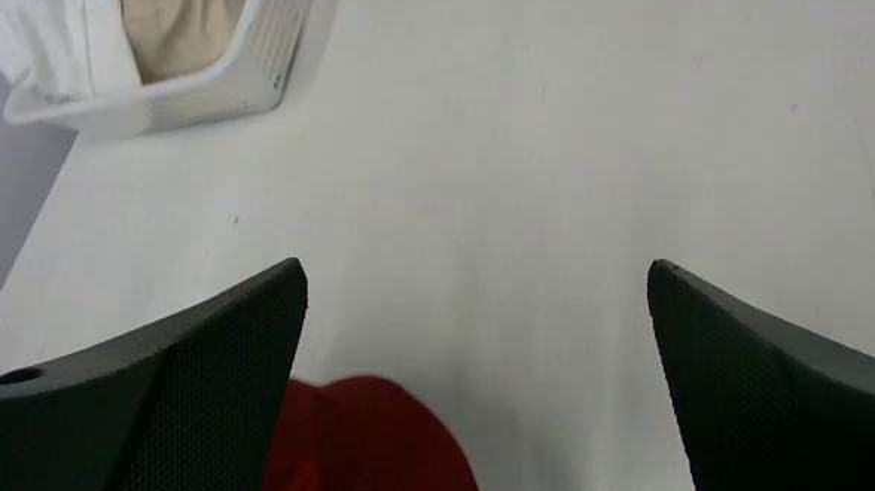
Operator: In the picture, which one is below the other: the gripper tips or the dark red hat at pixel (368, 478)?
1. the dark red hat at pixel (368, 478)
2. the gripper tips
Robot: 1
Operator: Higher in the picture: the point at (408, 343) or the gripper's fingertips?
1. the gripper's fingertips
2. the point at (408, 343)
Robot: 1
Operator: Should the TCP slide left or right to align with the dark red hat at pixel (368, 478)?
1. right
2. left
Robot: 2
